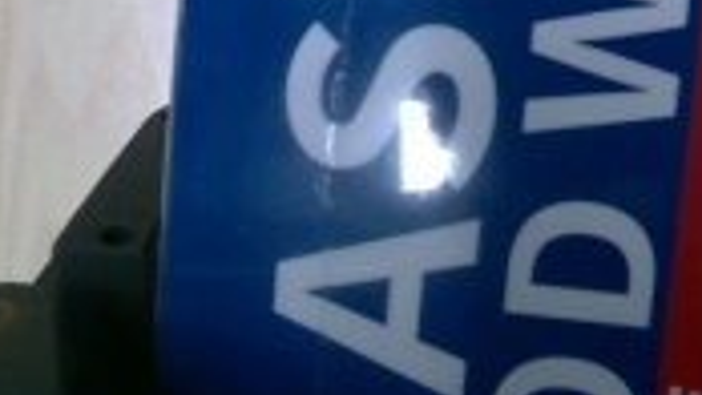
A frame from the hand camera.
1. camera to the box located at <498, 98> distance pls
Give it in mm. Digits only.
64
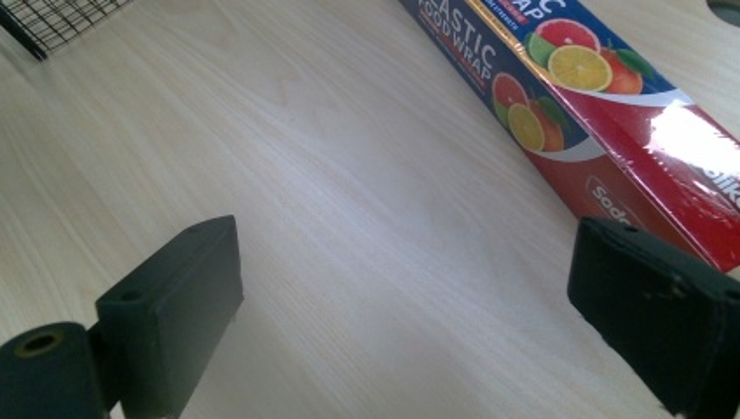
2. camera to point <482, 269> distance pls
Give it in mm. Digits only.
199
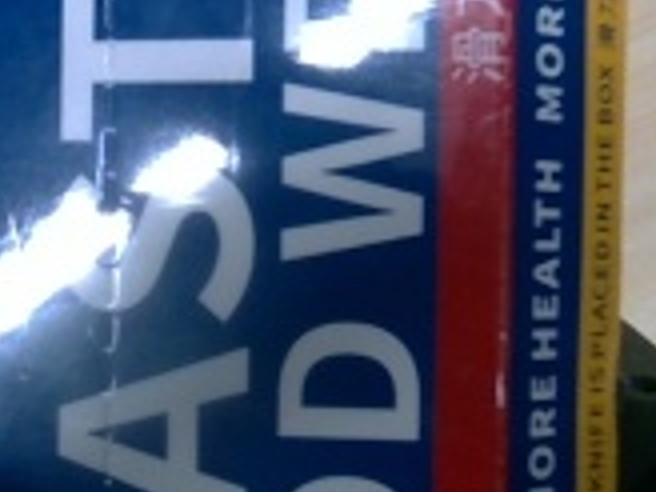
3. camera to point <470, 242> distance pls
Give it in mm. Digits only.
70
